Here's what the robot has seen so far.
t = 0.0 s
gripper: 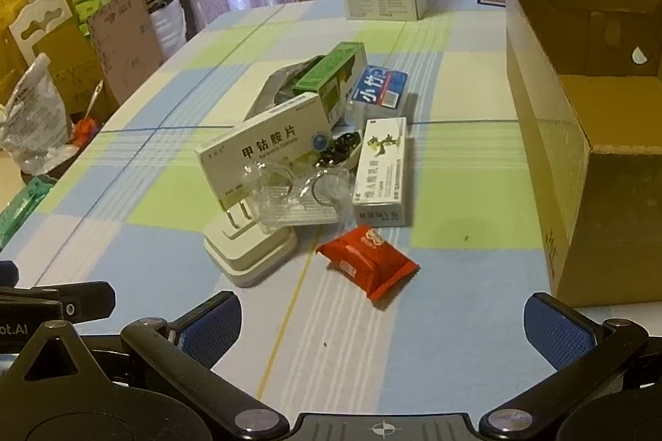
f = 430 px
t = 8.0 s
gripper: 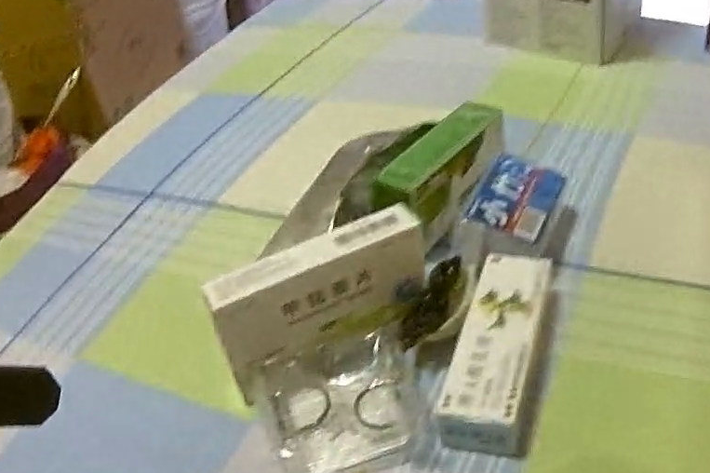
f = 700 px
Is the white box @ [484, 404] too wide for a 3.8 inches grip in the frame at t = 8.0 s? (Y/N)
N
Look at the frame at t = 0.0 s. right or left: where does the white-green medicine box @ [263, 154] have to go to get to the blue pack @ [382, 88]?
right
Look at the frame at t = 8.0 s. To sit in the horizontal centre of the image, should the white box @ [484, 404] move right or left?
left
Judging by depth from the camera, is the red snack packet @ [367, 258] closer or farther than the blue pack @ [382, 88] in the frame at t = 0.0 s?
closer
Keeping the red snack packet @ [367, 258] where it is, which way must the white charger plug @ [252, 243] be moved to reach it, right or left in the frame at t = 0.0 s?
right
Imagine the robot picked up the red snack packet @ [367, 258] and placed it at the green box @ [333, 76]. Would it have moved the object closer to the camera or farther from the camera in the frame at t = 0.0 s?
farther
